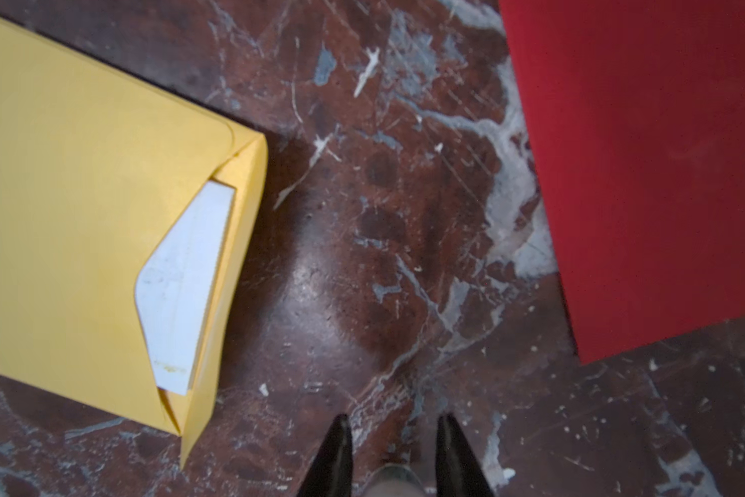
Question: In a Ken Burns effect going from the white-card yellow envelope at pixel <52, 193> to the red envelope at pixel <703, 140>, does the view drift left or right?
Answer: right

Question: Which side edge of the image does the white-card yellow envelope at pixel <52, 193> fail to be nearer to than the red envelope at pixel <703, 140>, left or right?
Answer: right

